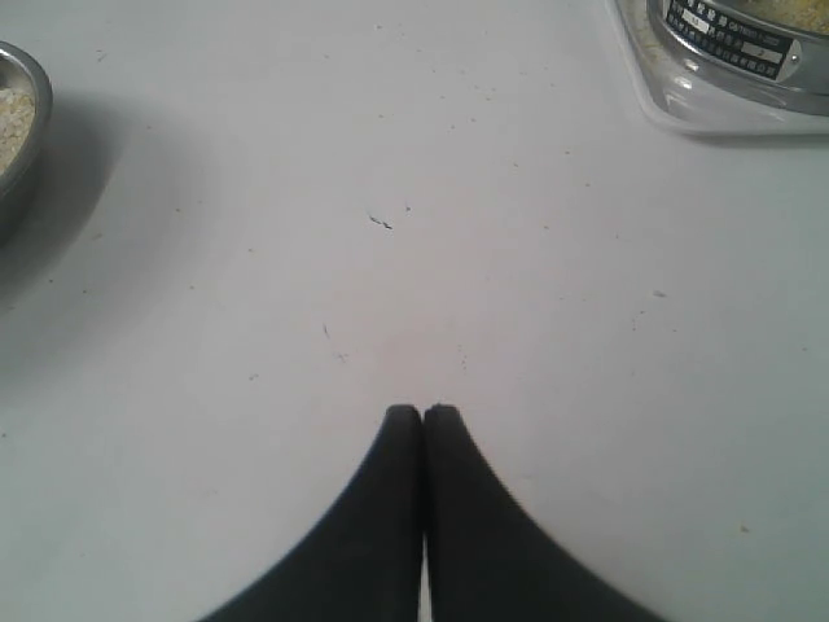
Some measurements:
The black label located at x=732, y=33 is located thirty-three centimetres from the end effector's fingertips.
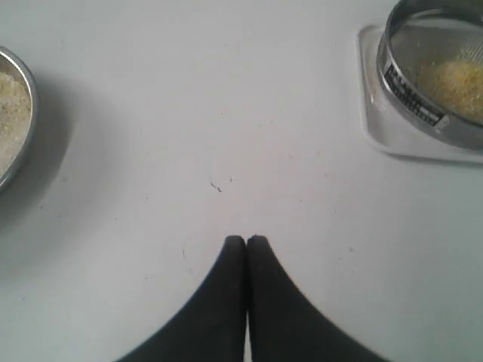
The sieve located at x=423, y=98 is located thirty-two centimetres from the end effector's fingertips.
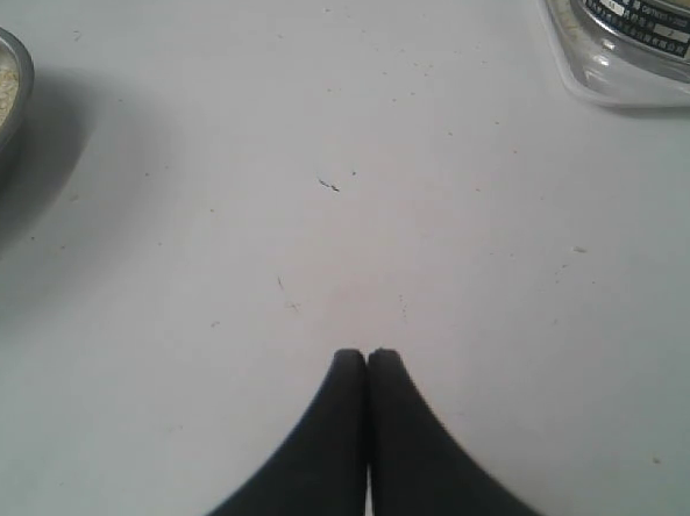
The sieve located at x=652, y=22 is located thirty-three centimetres from the end effector's fingertips.
